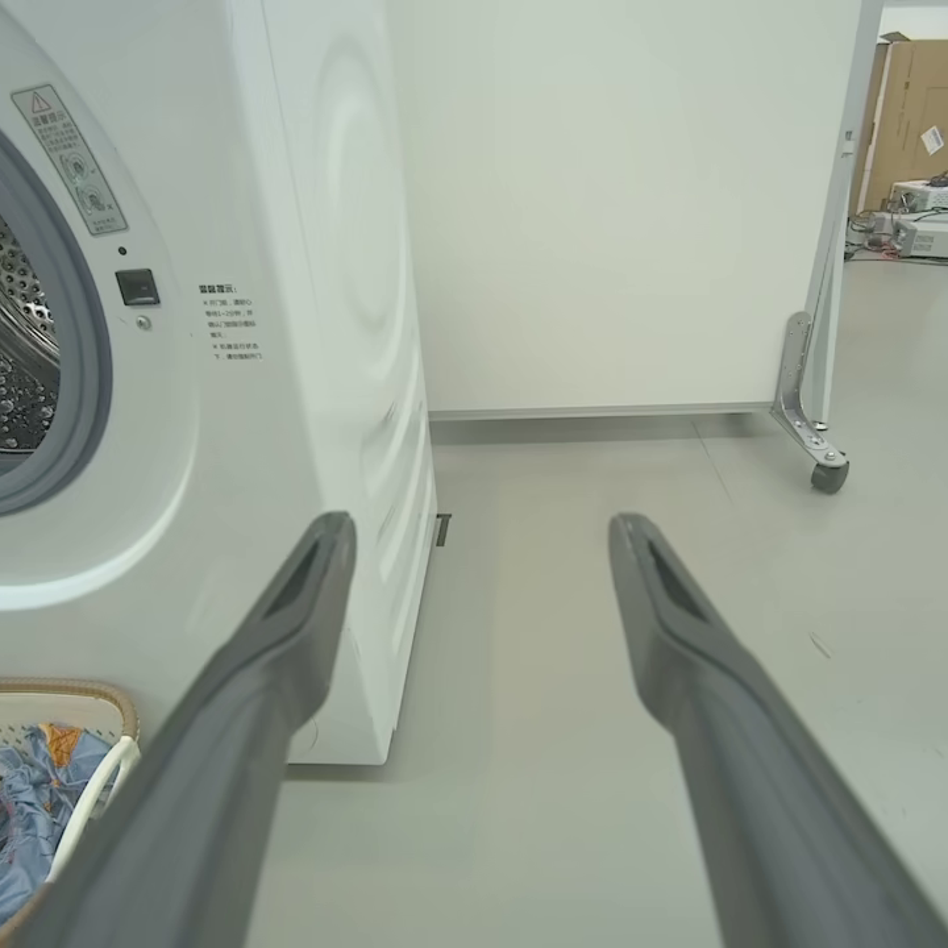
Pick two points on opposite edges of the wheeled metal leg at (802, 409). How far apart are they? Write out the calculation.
Real size ≈ 25.3 cm
Edges: (784, 337), (824, 493)
Size in pixels = √((824 - 784)² + (493 - 337)²) = 161 px
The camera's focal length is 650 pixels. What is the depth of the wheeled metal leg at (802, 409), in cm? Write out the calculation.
Distance from the camera = focal length · real size / size in pixels = 650 · 25.3 / 161 = 102.1 cm
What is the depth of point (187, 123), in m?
0.32
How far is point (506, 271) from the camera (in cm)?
97.7
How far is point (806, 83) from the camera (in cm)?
81.7
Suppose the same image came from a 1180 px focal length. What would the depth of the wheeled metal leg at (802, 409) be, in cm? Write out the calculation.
Distance from the camera = focal length · real size / size in pixels = 1180 · 25.3 / 161 = 185.4 cm
